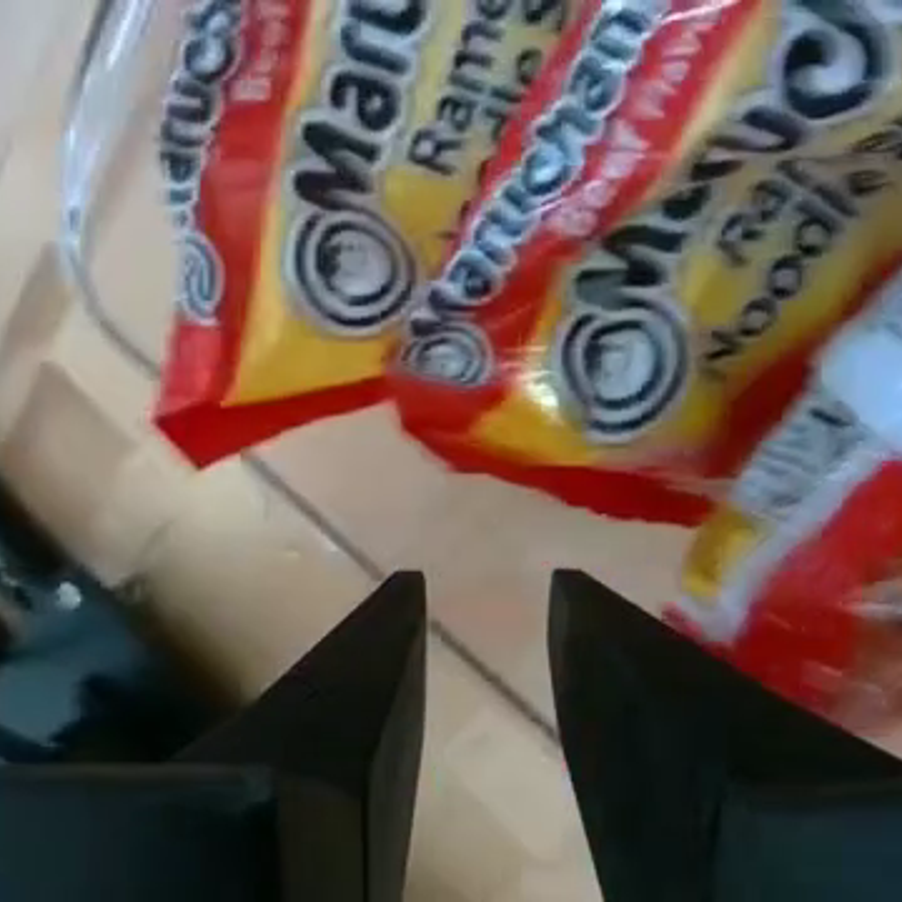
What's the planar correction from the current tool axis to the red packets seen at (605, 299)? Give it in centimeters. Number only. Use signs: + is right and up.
[1.8, 3.7]
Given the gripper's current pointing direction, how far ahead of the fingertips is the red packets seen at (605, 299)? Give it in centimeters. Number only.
2.2
